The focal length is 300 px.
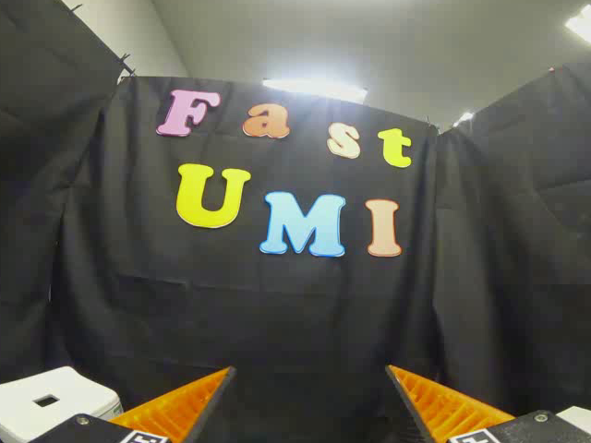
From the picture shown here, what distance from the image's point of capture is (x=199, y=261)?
1203 mm

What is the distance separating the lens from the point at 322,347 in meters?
1.123

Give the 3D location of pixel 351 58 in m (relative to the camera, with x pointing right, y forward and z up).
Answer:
(0.571, 2.891, 2.109)

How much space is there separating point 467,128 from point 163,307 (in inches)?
68.87

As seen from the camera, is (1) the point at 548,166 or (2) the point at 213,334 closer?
(1) the point at 548,166

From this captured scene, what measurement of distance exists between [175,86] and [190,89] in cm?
10.1

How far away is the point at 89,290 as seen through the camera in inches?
40.05

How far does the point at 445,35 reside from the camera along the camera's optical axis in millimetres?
2187

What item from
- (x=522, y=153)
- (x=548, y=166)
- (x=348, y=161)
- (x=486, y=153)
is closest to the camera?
(x=548, y=166)

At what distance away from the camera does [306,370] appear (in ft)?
3.551

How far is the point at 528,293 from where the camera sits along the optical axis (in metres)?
0.724

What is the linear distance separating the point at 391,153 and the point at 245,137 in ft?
2.484

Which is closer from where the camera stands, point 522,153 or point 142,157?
point 522,153

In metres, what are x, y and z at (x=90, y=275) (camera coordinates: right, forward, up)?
(-0.864, 1.042, -0.234)

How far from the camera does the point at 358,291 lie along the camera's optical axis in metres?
1.221

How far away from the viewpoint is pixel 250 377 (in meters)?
1.048

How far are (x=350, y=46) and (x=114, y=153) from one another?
2.711m

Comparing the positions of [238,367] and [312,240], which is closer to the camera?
[238,367]

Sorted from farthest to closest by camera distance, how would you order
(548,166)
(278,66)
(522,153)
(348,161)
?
(278,66)
(348,161)
(522,153)
(548,166)

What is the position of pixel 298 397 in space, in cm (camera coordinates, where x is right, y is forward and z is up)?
(-0.2, 103.9, -81.8)

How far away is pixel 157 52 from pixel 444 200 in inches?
123.77

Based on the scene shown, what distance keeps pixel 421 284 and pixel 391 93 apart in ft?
10.172

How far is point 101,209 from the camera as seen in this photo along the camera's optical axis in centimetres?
113.5
